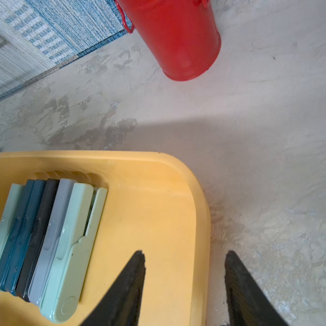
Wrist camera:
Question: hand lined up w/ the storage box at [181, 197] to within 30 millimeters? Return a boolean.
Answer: False

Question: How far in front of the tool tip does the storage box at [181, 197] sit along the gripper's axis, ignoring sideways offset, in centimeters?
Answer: The storage box at [181, 197] is 10.9 centimeters ahead.

